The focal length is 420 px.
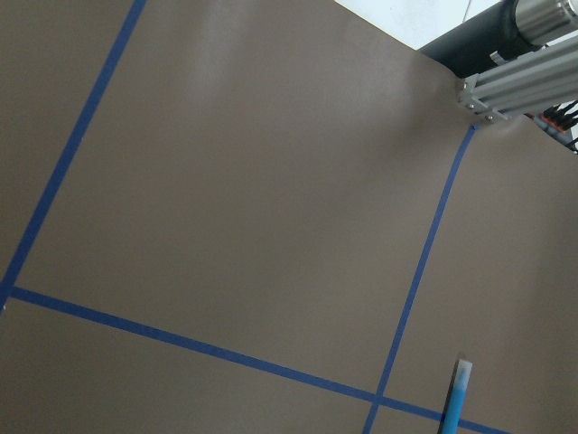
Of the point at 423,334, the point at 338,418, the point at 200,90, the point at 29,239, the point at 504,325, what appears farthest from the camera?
the point at 504,325

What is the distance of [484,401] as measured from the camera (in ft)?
1.777

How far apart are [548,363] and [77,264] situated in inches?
24.00

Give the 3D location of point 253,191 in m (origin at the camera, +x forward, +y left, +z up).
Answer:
(0.437, 0.037, 0.029)

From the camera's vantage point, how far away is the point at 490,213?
54.4cm

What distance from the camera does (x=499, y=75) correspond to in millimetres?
464

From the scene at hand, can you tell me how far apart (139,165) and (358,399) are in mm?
349

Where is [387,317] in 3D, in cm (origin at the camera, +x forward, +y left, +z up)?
(49.2, -11.6, -11.6)

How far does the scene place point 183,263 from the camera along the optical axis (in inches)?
16.31

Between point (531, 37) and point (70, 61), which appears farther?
point (531, 37)

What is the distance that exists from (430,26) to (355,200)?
1.129ft

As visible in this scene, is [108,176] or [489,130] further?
[489,130]

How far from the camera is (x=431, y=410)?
0.513m

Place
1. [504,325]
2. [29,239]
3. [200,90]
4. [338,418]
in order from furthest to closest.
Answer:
[504,325]
[338,418]
[200,90]
[29,239]

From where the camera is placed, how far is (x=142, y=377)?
0.402 m

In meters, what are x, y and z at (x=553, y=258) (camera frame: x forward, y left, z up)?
(0.581, -0.367, -0.055)

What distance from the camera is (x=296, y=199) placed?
1.488 feet

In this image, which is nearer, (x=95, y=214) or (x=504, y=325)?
(x=95, y=214)

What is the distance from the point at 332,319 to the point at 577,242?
393 millimetres

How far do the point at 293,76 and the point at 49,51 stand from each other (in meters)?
0.232

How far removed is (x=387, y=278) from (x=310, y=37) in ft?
0.938

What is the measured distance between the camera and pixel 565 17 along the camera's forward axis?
417mm

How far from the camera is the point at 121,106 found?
394 mm
